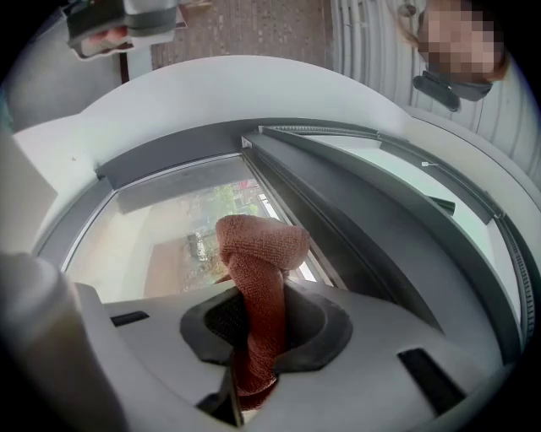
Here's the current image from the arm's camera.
### Pick the nearer of pixel column 279, row 121 and pixel column 276, row 282. Format: JSON
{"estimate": "pixel column 276, row 282"}

### When you look at this photo, can you tell me which of the two, pixel column 305, row 117 or pixel column 190, row 139, is positioned farther away from the camera that took it? Format: JSON
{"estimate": "pixel column 305, row 117"}

### Tell me the distance from the viewpoint to pixel column 268, row 258. Report lengths in centimeters. Format: JSON
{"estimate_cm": 8.0}

### If I'm looking through this camera, how far away is pixel column 264, row 267? Report lengths in centimeters. Format: JSON
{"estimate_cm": 7.9}

### Estimate how far from the lens pixel column 281, row 314 is. Report lengths in centimeters. Format: JSON
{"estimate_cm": 7.5}

### Please estimate how far pixel column 190, row 139 lies from pixel column 279, row 121. Report lengths in centimeters. Format: JSON
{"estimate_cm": 33.6}

